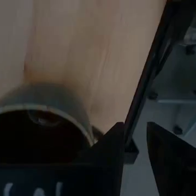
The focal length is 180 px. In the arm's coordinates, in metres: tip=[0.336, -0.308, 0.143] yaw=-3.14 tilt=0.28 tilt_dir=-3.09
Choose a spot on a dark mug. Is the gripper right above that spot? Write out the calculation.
Dark mug: at (28, 128)
Where the gripper would land: (98, 79)
Gap right in the picture ~ -0.096 m
Gap up in the picture ~ -0.054 m
Picture right, in the arm's axes = (cos(yaw), sin(yaw)) = (cos(-3.14), sin(-3.14)) = (-1.000, -0.002)
Picture up, in the arm's axes = (-sin(yaw), cos(yaw)) = (0.002, -1.000)
Move = gap right * picture right + gap up * picture up = -0.096 * (-1.000, -0.002) + (-0.054) * (0.002, -1.000) = (0.096, 0.054) m
Target = tip + move = (0.336, -0.308) + (0.096, 0.054) = (0.432, -0.254) m
Distance to move = sqrt(0.096**2 + 0.054**2) = 0.110 m
Lined up (within 0.02 m)? 0.110 >= 0.02, so no
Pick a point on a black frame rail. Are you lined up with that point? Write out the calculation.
Black frame rail: at (145, 82)
Where the gripper would land: (98, 79)
Gap right in the picture ~ 0.069 m
Gap up in the picture ~ -0.008 m
Picture right, in the arm's axes = (cos(yaw), sin(yaw)) = (cos(-3.14), sin(-3.14)) = (-1.000, -0.002)
Picture up, in the arm's axes = (-sin(yaw), cos(yaw)) = (0.002, -1.000)
Move = gap right * picture right + gap up * picture up = 0.069 * (-1.000, -0.002) + (-0.008) * (0.002, -1.000) = (-0.069, 0.008) m
Target = tip + move = (0.336, -0.308) + (-0.069, 0.008) = (0.267, -0.300) m
Distance to move = sqrt((-0.069)**2 + 0.008**2) = 0.069 m
Lined up (within 0.02 m)? 0.069 >= 0.02, so no
